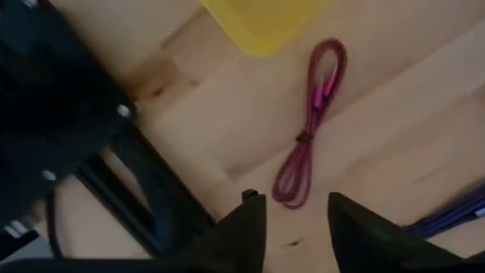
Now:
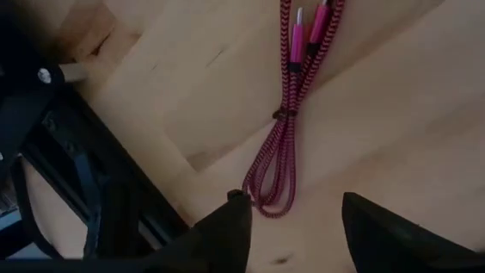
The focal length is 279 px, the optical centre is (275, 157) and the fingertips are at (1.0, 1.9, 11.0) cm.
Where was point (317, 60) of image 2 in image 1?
[328, 105]
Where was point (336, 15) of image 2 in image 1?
[340, 79]
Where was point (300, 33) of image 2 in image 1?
[321, 90]
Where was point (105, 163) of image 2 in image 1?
[162, 177]
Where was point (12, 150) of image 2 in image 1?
[68, 170]
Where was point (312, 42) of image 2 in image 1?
[326, 95]
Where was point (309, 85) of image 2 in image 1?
[321, 120]
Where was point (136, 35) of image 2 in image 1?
[195, 83]
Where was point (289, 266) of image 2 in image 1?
[299, 248]
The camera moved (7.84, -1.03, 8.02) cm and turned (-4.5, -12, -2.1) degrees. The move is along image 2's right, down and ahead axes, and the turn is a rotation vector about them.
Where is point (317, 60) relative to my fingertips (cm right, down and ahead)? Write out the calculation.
Match in image 1: (328, 105)
Lens distortion: small
With the camera's turn undone = (328, 105) rotated by (4.5, 12, 2.1) degrees = (396, 81)
Parallax in x = 396 - 317 = 79 px
Pixels from centre = 396 - 275 = 121 px
Depth = (focal length * move right - pixels from centre * move ahead) / parallax = (279 * 7.84 - 121 * 8.02) / 79 = (2187.36 - 970.42) / 79 = 1216.94 / 79 = 15.4 cm
Right of the camera = (x - centre x) * depth / focal length = (317 - 275) * 15.4 / 279 = 2.3 cm
Down from the camera = (y - centre y) * depth / focal length = (60 - 157) * 15.4 / 279 = -5.4 cm
From the fingertips = (right, down, depth) - fingertips = (2.3, -5.4, 15.4) - (1.0, 1.9, 11.0) = (1.3, -7.3, 4.4) cm
Is that point where the fingertips would close? no
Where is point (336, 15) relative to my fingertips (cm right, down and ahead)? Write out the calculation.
Match in image 1: (340, 79)
Lens distortion: small
With the camera's turn undone = (340, 79) rotated by (4.5, 12, 2.1) degrees = (412, 51)
Parallax in x = 412 - 336 = 76 px
Pixels from centre = 412 - 275 = 137 px
Depth = (focal length * move right - pixels from centre * move ahead) / parallax = (279 * 7.84 - 137 * 8.02) / 76 = (2187.36 - 1098.74) / 76 = 1088.62 / 76 = 14.3 cm
Right of the camera = (x - centre x) * depth / focal length = (336 - 275) * 14.3 / 279 = 3.1 cm
Down from the camera = (y - centre y) * depth / focal length = (15 - 157) * 14.3 / 279 = -7.3 cm
From the fingertips = (right, down, depth) - fingertips = (3.1, -7.3, 14.3) - (1.0, 1.9, 11.0) = (2.1, -9.2, 3.3) cm
Is that point where the fingertips would close? no
